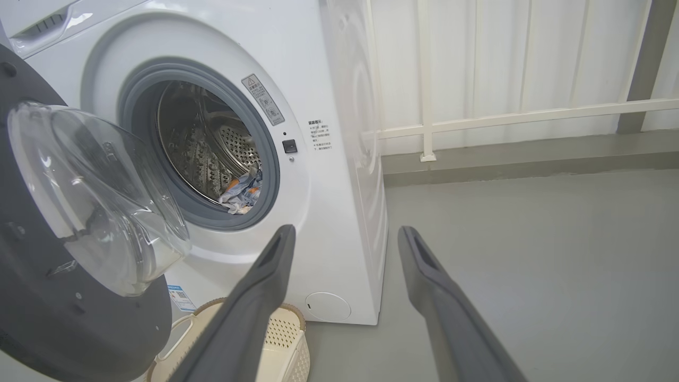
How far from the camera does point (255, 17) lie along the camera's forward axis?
325 millimetres

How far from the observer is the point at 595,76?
37.23 inches

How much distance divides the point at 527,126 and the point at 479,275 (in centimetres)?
89.0

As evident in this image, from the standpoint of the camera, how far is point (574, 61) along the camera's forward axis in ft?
3.096

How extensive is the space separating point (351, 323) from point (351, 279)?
146mm

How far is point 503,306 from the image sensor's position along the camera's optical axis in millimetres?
594

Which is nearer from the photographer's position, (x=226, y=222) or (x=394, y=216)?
(x=226, y=222)

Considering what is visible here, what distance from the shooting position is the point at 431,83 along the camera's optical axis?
111.3 cm

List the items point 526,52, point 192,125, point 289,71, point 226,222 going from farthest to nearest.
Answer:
point 526,52, point 192,125, point 226,222, point 289,71

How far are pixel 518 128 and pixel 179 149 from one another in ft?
4.513

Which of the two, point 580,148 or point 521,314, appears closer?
point 521,314

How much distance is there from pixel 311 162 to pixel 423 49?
0.924 metres

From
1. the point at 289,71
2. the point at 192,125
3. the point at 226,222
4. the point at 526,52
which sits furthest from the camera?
the point at 526,52

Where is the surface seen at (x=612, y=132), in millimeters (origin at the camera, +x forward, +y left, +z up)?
(1092, -1225, 357)

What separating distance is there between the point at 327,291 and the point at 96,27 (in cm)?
60.0

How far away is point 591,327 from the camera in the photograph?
0.506 m

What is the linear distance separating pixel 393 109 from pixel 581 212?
2.698ft

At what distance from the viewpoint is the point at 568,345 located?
489 mm

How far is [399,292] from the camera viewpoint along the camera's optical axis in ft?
2.257

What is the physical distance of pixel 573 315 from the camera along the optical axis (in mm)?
537

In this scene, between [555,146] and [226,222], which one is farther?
[555,146]

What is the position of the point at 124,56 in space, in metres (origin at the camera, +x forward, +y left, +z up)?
(0.406, 0.344, 0.252)

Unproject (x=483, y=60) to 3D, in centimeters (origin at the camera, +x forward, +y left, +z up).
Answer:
(102.6, -58.9, 61.3)
